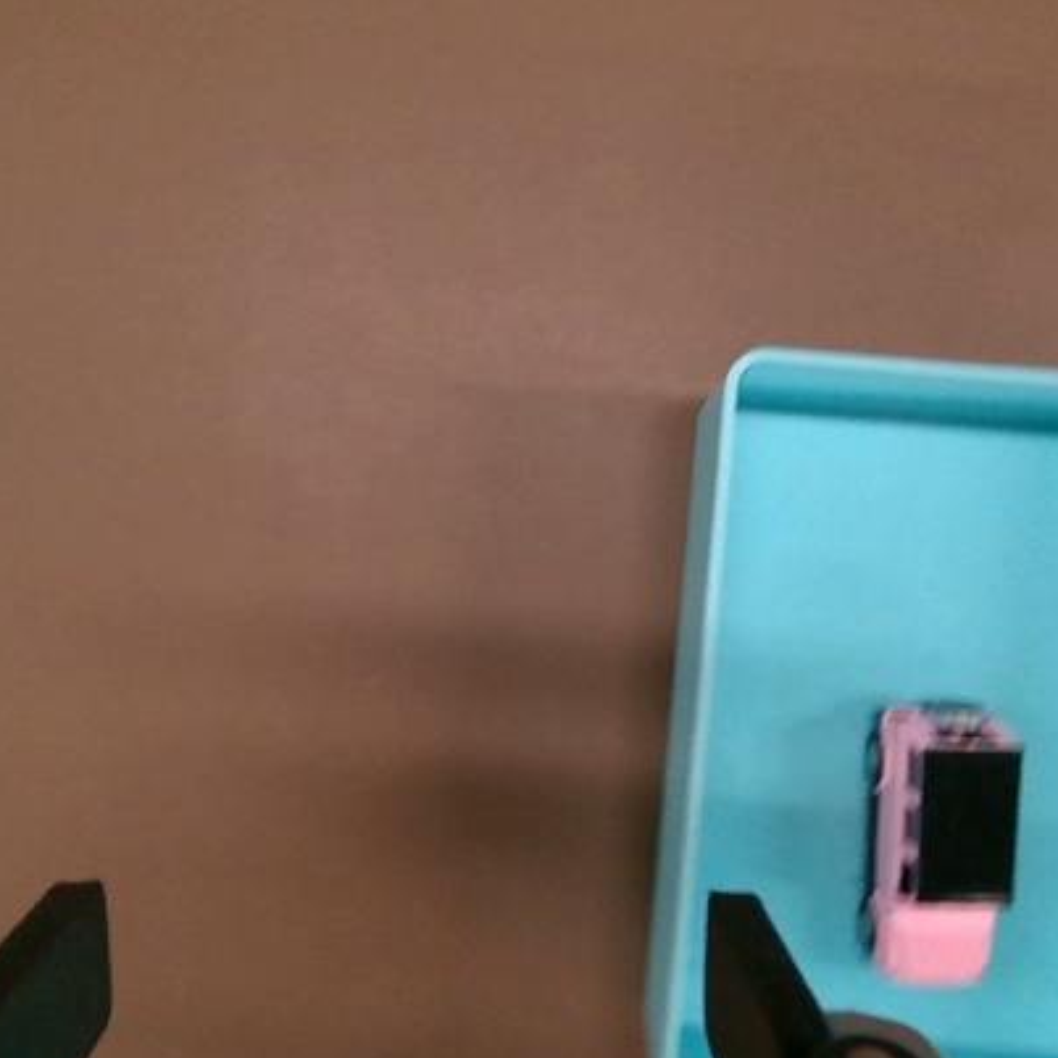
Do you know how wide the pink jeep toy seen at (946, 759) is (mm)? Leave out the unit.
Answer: 58
